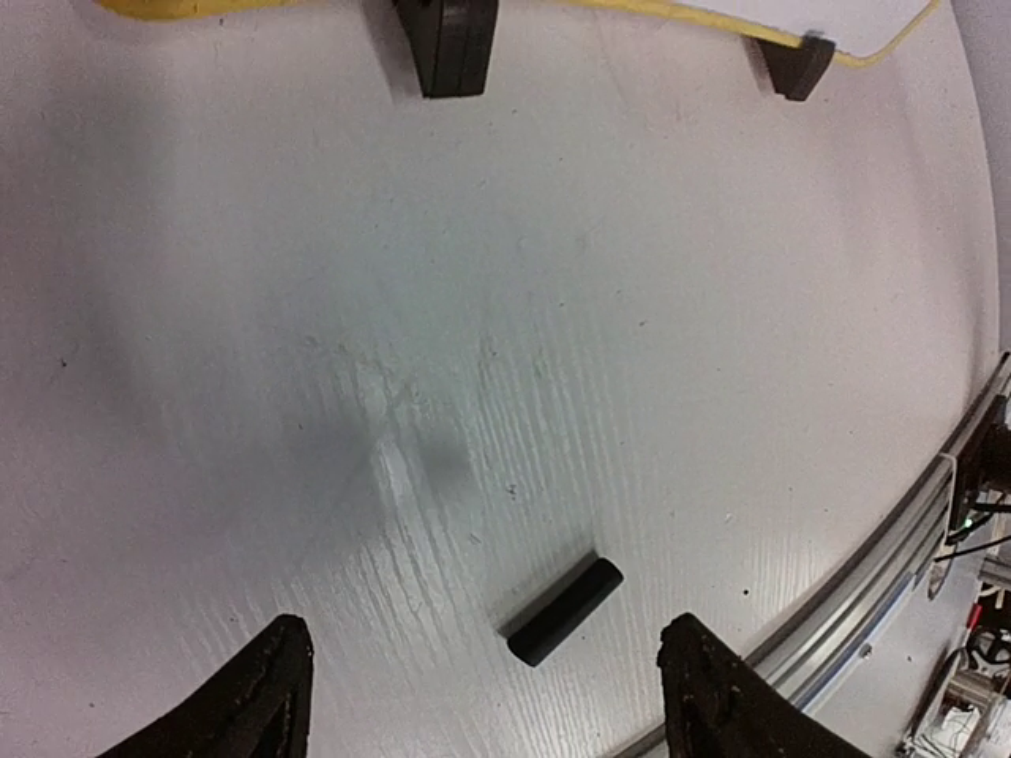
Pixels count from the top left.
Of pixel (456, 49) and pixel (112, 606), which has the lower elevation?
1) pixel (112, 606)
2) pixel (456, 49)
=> 1)
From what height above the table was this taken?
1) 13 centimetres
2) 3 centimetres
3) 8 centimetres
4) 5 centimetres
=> 1)
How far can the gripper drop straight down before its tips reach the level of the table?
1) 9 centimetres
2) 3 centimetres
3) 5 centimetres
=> 3)
